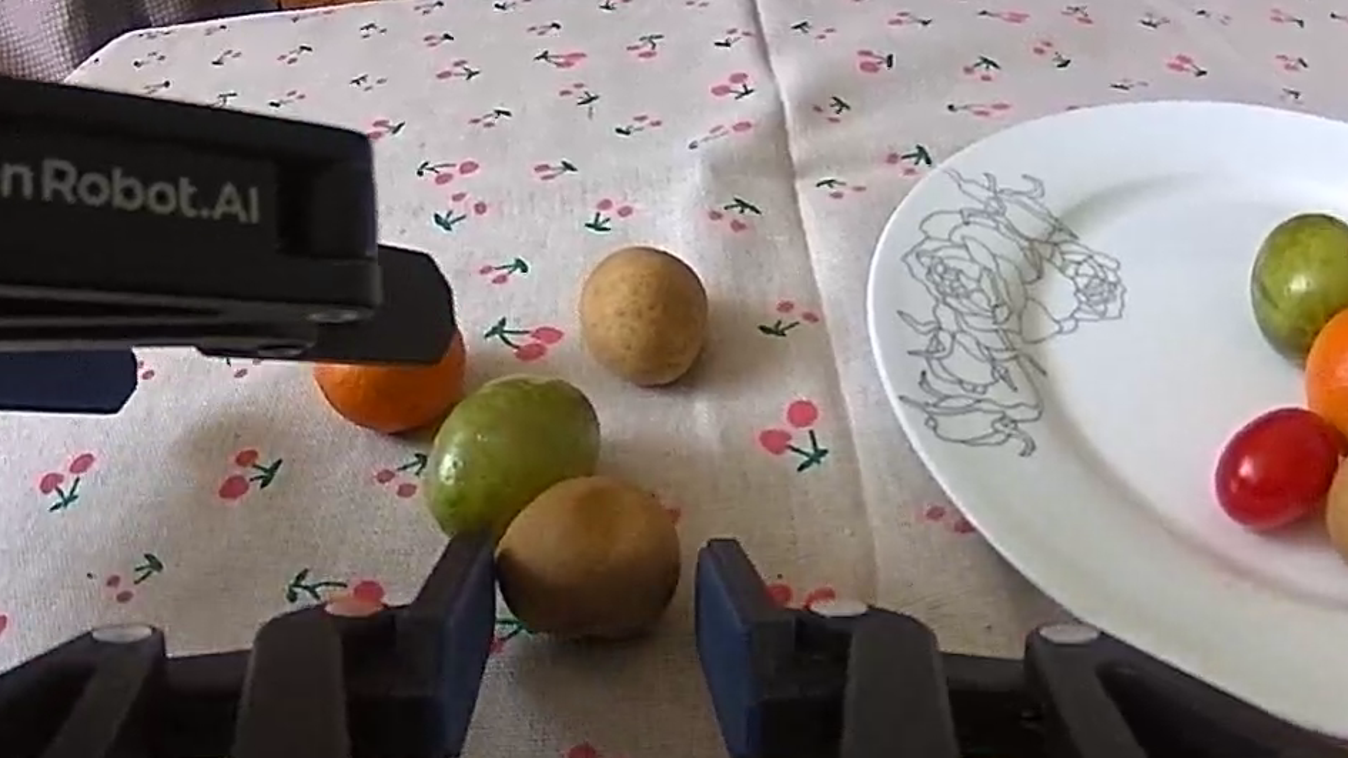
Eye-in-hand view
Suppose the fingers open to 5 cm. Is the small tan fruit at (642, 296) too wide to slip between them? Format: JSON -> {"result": false}
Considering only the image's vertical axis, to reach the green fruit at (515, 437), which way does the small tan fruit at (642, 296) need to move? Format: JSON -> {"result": "down"}
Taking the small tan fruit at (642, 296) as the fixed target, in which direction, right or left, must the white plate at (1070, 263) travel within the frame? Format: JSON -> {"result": "left"}
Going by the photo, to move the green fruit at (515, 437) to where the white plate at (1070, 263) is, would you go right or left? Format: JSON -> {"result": "right"}
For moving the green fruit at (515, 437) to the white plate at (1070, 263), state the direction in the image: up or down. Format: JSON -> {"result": "up"}
